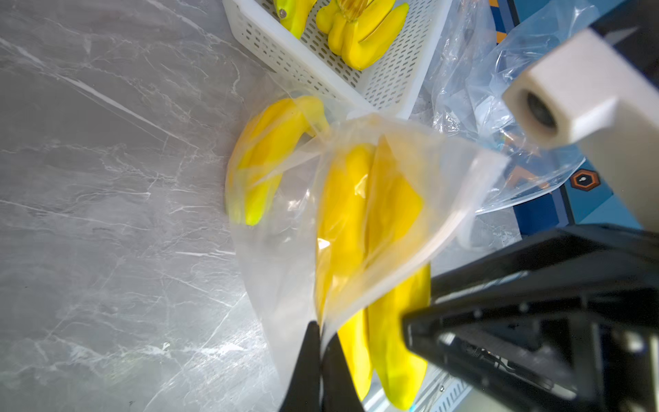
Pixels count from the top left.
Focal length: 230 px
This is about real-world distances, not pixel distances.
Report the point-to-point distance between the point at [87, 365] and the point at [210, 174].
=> 20.8 cm
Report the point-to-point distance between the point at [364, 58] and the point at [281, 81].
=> 12.2 cm
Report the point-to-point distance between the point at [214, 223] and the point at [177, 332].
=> 11.6 cm
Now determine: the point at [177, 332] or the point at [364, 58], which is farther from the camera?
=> the point at [364, 58]
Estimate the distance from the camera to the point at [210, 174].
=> 27.9 cm
